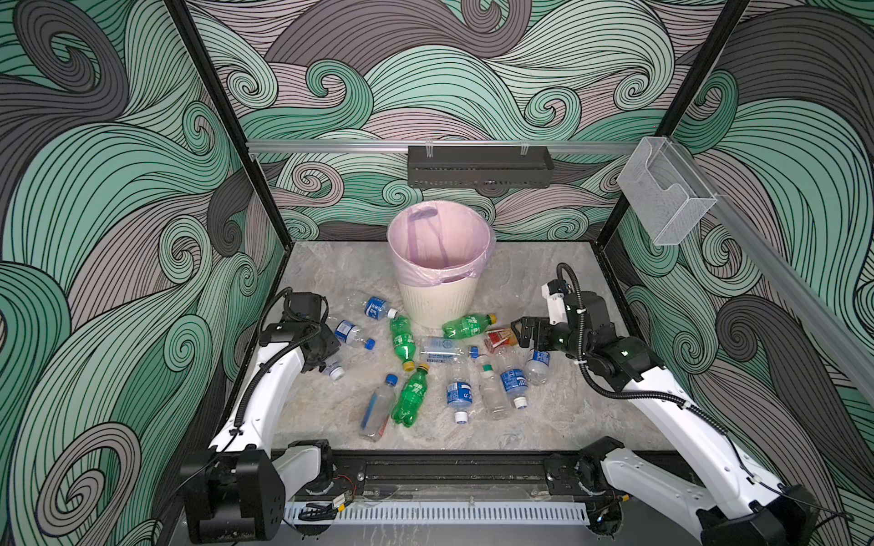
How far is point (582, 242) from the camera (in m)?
1.249
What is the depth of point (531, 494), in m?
0.731
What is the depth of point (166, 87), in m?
0.709
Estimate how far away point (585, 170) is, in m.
1.053
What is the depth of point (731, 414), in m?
0.748
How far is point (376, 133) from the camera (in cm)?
96.0
